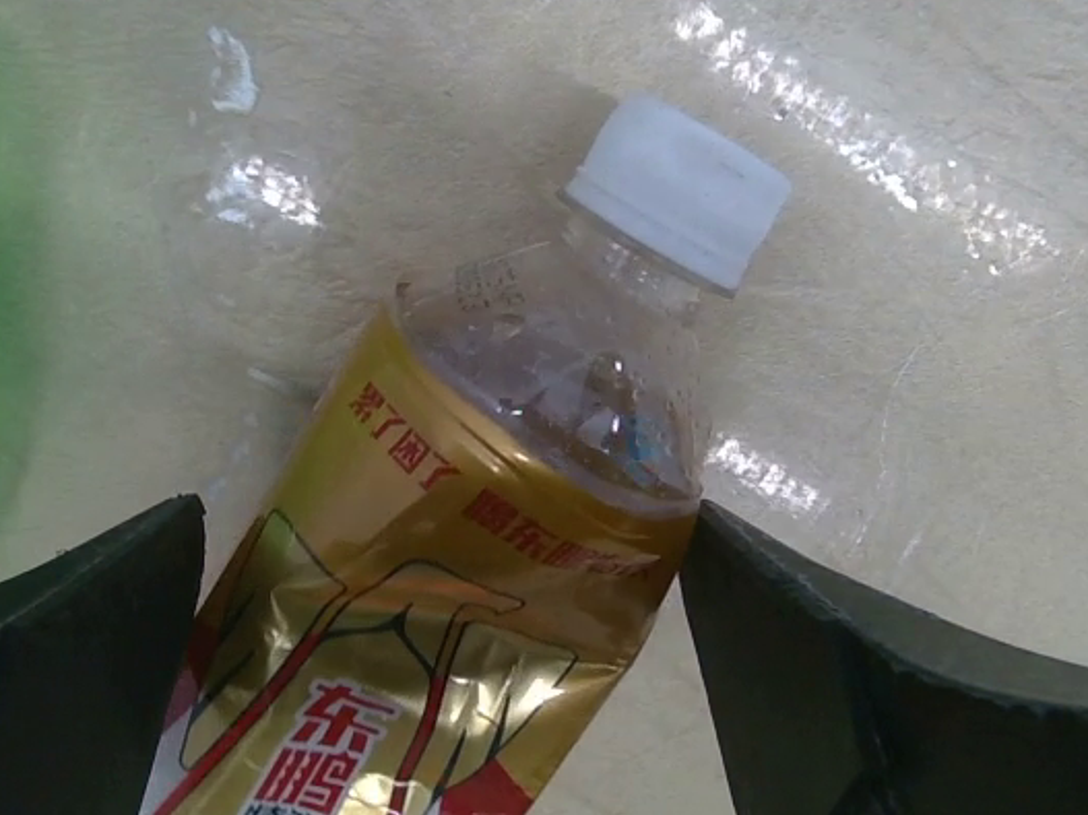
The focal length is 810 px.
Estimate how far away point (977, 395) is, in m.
0.160
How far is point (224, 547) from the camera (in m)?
0.188
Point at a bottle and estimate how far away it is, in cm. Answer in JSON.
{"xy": [442, 589], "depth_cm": 12.0}
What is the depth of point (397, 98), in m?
0.149
